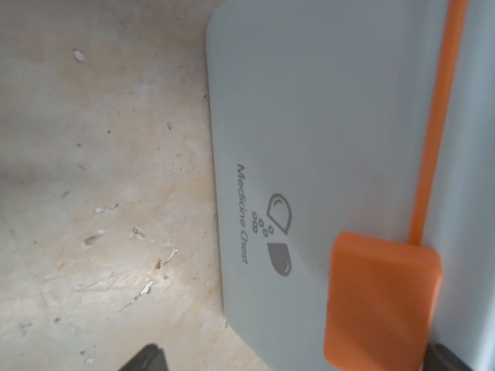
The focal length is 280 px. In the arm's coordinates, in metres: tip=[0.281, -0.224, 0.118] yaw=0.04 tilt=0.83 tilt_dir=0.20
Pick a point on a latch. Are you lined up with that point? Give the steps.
Latch: at (380, 311)
Where the gripper would land, going straight down: (150, 242)
Offset right in the image ~ 0.018 m
Offset up in the image ~ 0.018 m (measured parallel to the ground, though from here the point appears below the landing spot)
Image right, in the arm's axes = (cos(yaw), sin(yaw)) = (cos(0.04), sin(0.04)) = (0.999, 0.040)
Image up, in the arm's axes = (-sin(yaw), cos(yaw)) = (-0.040, 0.999)
Move = offset right * image right + offset up * image up = 0.018 * (0.999, 0.040) + 0.018 * (-0.040, 0.999) = (0.017, 0.019) m
Target = tip + move = (0.281, -0.224) + (0.017, 0.019) = (0.298, -0.205) m
Length of the move = sqrt(0.017**2 + 0.019**2) = 0.025 m
Lined up (within 0.02 m)? 0.025 >= 0.02, so no
